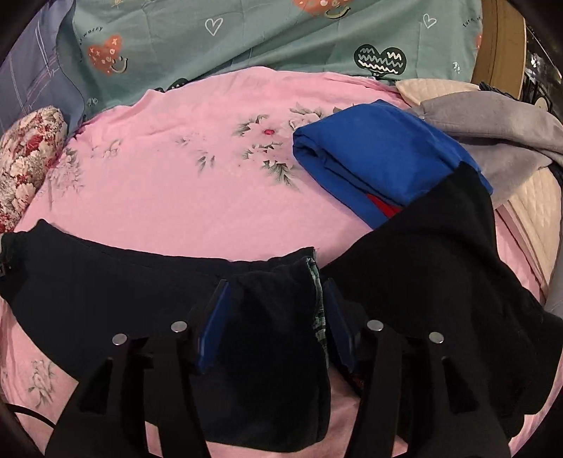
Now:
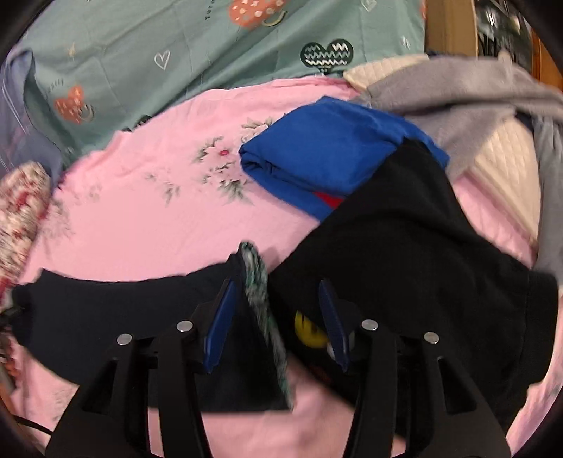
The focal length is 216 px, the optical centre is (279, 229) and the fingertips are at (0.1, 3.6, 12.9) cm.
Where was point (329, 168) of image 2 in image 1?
[389, 173]
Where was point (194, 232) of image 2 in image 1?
[232, 208]
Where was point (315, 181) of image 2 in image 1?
[374, 183]
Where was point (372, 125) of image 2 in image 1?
[430, 140]
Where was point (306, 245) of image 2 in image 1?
[359, 248]
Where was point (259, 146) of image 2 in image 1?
[318, 133]
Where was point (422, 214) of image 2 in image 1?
[472, 237]
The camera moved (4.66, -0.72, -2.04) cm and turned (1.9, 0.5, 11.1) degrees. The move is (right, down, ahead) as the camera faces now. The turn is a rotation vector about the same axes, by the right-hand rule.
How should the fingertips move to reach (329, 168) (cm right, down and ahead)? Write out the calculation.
Match in image 1: (389, 173)
Lens distortion: too large to triangulate
Depth by eye ≈ 23.0 cm
Right of the camera ≈ 5.6 cm
Down from the camera ≈ -6.7 cm
From the fingertips = (right, down, depth) − fingertips = (5.6, -6.7, 23.0) − (0.1, 3.6, 12.9) = (5.5, -10.3, 10.1) cm
Between the fingers? no
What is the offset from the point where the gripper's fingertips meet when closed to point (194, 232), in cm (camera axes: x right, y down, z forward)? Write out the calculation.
Match in image 1: (232, 208)
Lens distortion: too large to triangulate
Depth by eye ≈ 25.1 cm
Right of the camera ≈ -10.4 cm
Down from the camera ≈ 0.4 cm
From the fingertips = (right, down, depth) − fingertips = (-10.4, 0.4, 25.1) − (0.1, 3.6, 12.9) = (-10.5, -3.2, 12.2) cm
Between the fingers? no
